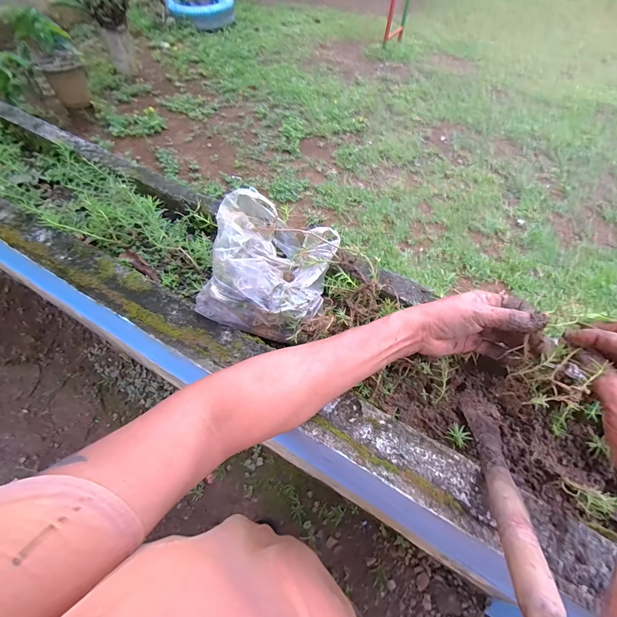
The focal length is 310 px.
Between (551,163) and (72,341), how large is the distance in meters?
2.760

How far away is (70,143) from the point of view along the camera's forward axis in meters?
0.610

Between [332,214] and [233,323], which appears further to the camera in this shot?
[332,214]

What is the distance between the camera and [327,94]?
7.481 feet

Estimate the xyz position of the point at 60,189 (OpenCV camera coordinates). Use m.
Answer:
(-0.485, -0.233, 0.604)

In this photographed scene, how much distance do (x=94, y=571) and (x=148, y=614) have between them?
1.47 inches

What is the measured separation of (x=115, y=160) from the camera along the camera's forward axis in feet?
1.982

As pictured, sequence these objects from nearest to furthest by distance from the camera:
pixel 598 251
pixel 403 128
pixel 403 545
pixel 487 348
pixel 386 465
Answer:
pixel 386 465 → pixel 487 348 → pixel 403 545 → pixel 598 251 → pixel 403 128

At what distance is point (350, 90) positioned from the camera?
2.348m

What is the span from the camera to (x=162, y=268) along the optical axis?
0.505 meters

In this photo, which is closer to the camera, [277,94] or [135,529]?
[135,529]

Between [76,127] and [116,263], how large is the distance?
1.938m

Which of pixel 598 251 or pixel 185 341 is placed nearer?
pixel 185 341

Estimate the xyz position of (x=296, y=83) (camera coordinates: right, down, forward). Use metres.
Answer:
(-0.094, -1.724, 2.374)

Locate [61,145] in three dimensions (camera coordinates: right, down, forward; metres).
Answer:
(-0.468, -0.309, 0.587)

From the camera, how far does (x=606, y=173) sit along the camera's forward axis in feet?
5.851

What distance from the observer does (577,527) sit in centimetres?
28.8

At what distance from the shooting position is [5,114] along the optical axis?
66.8cm

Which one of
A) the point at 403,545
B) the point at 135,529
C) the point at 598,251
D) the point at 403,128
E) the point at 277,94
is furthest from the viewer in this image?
the point at 277,94

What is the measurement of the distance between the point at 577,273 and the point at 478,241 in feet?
1.407

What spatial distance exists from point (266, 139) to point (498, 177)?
1.374m

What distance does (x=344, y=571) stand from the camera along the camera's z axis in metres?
1.060

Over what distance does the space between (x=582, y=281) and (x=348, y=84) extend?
2131 millimetres
